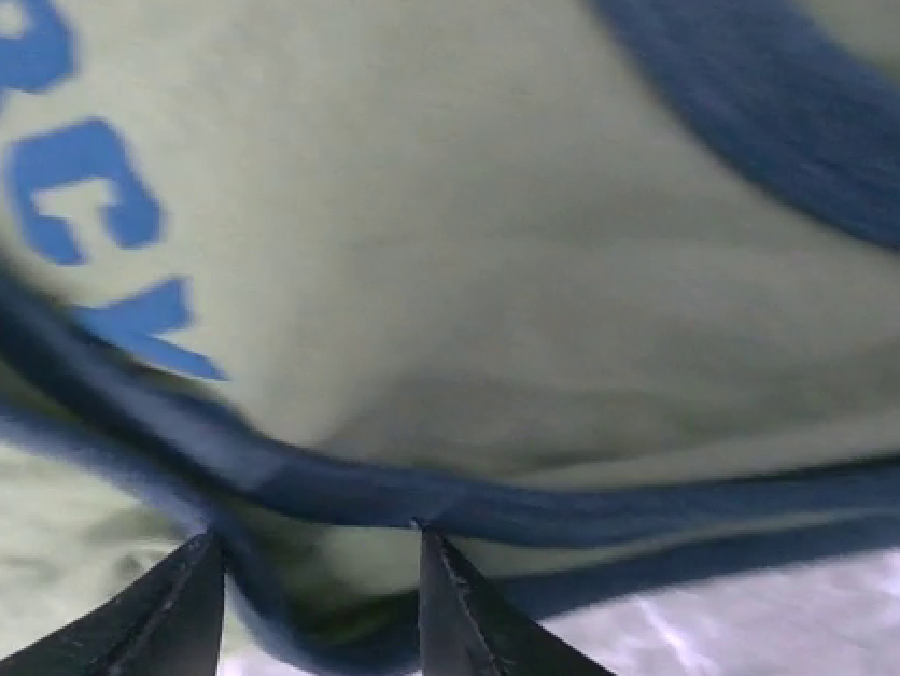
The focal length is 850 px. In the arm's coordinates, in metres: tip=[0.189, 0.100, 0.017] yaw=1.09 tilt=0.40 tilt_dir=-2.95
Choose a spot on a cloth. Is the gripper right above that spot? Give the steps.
Cloth: at (586, 257)
Going straight down, the gripper lands at: (327, 537)
Offset right in the image ≈ 0.038 m
Offset up in the image ≈ 0.055 m
Image right, in the arm's axes = (cos(yaw), sin(yaw)) = (cos(1.09), sin(1.09)) = (0.462, 0.887)
Image up, in the arm's axes = (-sin(yaw), cos(yaw)) = (-0.887, 0.462)
Move = offset right × image right + offset up × image up = 0.038 × (0.462, 0.887) + 0.055 × (-0.887, 0.462) = (-0.031, 0.059) m
Goal = tip + move = (0.189, 0.100) + (-0.031, 0.059) = (0.158, 0.159) m
Length of the move = √((-0.031)² + 0.059²) = 0.067 m
Lined up (within 0.02 m)? 0.067 ≥ 0.02, so no
